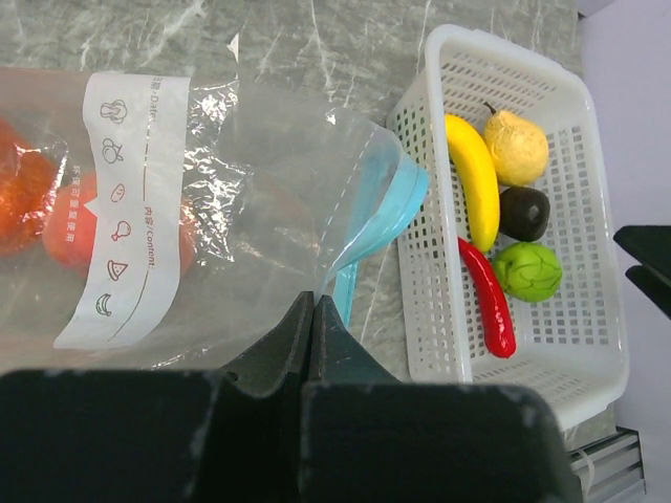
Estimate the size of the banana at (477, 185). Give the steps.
True size: about 13.8 cm
Endpoints: (460, 118), (493, 243)
Size in the image = sqrt((493 - 460)^2 + (243 - 118)^2) = 129 px
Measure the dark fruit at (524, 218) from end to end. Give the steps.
True size: about 5.8 cm
Endpoints: (524, 240), (525, 188)
Size in the image = sqrt((525 - 524)^2 + (240 - 188)^2) = 52 px
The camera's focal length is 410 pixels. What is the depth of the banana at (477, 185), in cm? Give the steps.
Depth = focal length * true size / size in the image = 410 * 13.8 / 129 = 43.9 cm
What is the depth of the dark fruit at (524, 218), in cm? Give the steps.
Depth = focal length * true size / size in the image = 410 * 5.8 / 52 = 45.7 cm
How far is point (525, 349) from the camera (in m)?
0.49
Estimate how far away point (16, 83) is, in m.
0.25
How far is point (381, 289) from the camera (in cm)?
39.9
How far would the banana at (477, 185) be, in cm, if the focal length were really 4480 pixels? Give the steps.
Depth = focal length * true size / size in the image = 4480 * 13.8 / 129 = 479.3 cm
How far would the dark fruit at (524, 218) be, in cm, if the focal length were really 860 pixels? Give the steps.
Depth = focal length * true size / size in the image = 860 * 5.8 / 52 = 95.9 cm
